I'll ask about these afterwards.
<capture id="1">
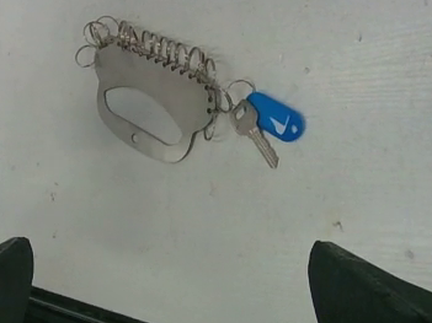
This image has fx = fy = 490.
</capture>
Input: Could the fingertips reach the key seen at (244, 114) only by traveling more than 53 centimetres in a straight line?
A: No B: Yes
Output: A
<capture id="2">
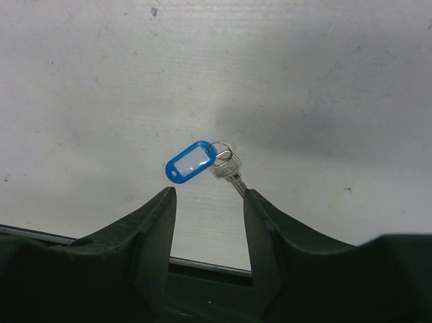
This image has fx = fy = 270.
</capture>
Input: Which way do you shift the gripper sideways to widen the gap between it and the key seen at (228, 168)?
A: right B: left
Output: B
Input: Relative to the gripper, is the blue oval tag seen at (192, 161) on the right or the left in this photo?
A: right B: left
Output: B
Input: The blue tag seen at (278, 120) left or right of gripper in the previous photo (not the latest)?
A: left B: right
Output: B
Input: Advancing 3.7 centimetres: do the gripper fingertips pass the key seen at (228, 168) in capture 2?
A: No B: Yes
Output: A
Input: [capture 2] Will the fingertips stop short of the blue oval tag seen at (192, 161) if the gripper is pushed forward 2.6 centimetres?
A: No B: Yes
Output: B
